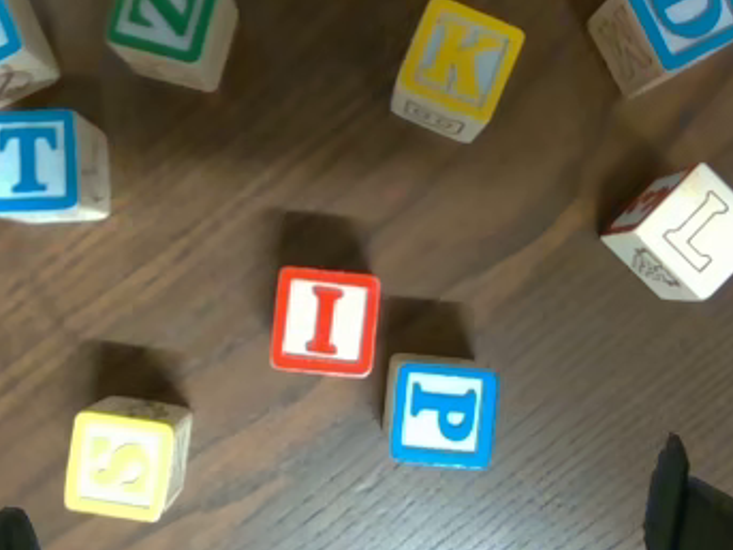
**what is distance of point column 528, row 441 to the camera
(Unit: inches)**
9.4 inches

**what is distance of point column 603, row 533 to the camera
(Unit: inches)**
9.4 inches

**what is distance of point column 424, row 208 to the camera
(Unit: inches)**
9.5 inches

